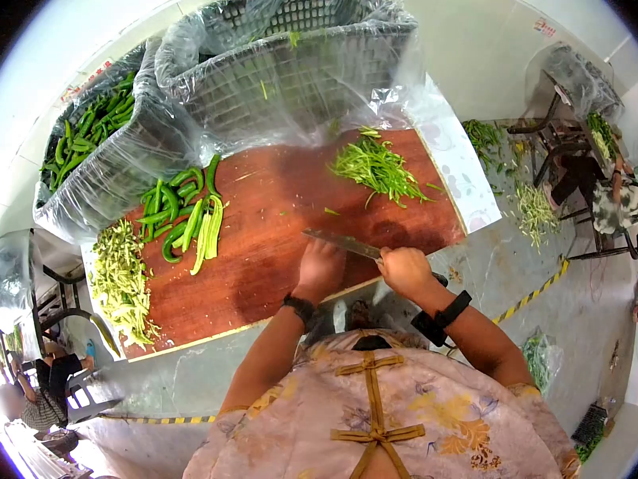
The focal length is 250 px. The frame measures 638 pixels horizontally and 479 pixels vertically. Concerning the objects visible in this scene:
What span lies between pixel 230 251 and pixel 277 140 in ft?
0.92

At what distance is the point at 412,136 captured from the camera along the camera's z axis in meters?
0.55

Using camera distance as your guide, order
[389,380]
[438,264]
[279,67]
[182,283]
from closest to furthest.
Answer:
1. [389,380]
2. [279,67]
3. [182,283]
4. [438,264]

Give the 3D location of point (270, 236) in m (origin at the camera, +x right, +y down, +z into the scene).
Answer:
(-0.105, -0.006, 0.528)

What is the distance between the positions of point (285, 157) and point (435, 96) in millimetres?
487

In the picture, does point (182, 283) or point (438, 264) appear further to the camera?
point (438, 264)

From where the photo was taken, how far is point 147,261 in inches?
20.17

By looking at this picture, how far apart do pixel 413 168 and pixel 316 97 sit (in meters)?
0.28

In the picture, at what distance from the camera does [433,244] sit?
519 mm

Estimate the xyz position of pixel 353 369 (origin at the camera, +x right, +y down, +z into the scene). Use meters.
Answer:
(0.040, 0.155, 0.262)

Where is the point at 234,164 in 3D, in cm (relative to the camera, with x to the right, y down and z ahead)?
(-20.7, -18.5, 55.4)

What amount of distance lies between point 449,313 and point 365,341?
5.57 inches

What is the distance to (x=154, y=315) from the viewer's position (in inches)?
19.34

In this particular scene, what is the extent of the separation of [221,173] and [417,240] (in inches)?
19.16

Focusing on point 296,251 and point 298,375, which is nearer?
point 298,375

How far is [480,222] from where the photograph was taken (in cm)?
52.8

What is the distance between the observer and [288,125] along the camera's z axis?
20.44 inches

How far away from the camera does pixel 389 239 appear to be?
1.698ft

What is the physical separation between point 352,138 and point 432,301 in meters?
0.40

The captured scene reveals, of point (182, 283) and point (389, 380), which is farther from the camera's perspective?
point (182, 283)

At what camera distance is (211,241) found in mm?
511

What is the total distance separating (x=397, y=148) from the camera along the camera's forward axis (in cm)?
54.0

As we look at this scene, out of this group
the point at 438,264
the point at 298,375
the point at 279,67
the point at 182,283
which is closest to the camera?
the point at 298,375
